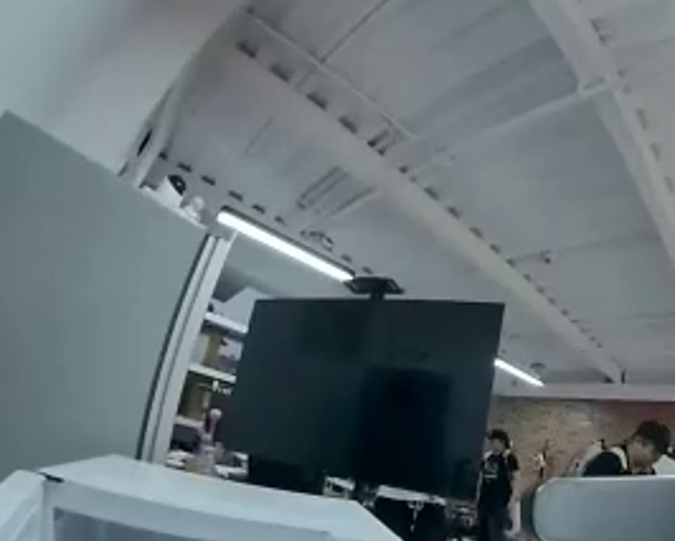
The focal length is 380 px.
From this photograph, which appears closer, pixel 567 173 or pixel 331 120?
pixel 567 173

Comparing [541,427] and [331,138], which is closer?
[331,138]

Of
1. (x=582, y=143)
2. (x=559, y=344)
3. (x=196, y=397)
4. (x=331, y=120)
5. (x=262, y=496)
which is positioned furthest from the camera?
(x=559, y=344)

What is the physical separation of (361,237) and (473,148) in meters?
1.673

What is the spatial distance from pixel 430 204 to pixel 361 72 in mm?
1091

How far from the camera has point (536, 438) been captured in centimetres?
415.5

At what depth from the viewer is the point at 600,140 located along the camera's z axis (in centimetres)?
192.1

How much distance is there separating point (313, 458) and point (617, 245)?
103.40 inches

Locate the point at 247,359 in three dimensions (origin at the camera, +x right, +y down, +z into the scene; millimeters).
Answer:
(-435, 395, 1919)

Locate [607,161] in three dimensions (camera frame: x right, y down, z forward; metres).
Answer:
(1.507, -0.779, 1.996)

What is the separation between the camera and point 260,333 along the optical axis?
76.31 inches

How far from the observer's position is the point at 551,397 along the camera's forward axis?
4.315m

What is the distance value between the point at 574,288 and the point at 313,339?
107.85 inches

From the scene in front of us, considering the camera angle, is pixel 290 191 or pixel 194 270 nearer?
pixel 194 270

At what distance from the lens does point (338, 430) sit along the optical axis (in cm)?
144.9

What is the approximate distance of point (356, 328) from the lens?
63.61 inches

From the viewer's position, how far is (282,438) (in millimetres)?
1596

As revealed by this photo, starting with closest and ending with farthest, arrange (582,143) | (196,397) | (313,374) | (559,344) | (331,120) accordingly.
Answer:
(313,374), (582,143), (331,120), (196,397), (559,344)

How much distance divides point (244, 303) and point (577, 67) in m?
4.085

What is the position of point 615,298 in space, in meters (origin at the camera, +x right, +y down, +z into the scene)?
(2.558, 0.115, 3.036)

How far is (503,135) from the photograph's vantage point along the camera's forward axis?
2252 mm

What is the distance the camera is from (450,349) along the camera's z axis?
52.45 inches

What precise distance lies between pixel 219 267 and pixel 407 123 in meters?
1.906
